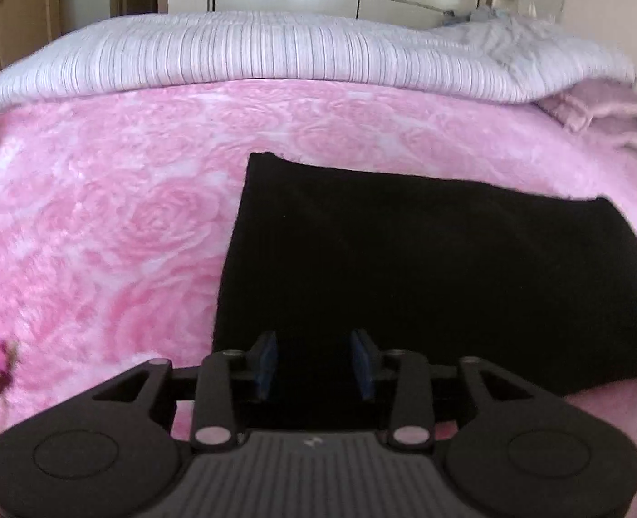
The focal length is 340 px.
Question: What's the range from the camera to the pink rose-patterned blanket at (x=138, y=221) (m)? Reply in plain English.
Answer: In camera coordinates, the pink rose-patterned blanket at (x=138, y=221) has a depth of 0.27 m.

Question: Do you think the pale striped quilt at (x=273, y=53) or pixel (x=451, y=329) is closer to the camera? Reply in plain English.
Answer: The nearer to the camera, of the pale striped quilt at (x=273, y=53) and pixel (x=451, y=329), is pixel (x=451, y=329).

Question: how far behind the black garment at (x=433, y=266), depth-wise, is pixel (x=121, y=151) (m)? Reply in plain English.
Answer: Behind the black garment at (x=433, y=266), at a greater camera distance, sits pixel (x=121, y=151), by 0.16 m.

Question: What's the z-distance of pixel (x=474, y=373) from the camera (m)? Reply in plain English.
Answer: Relative to the camera, pixel (x=474, y=373) sits at a depth of 0.08 m.

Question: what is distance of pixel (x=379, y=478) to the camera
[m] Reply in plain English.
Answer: Pixel (x=379, y=478) sits 0.05 m from the camera.

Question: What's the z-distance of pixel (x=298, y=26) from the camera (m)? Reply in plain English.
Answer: Measured from the camera, pixel (x=298, y=26) is 0.60 m away.

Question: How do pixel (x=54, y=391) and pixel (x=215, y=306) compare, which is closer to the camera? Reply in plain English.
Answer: Of pixel (x=54, y=391) and pixel (x=215, y=306), the camera is closer to pixel (x=54, y=391).

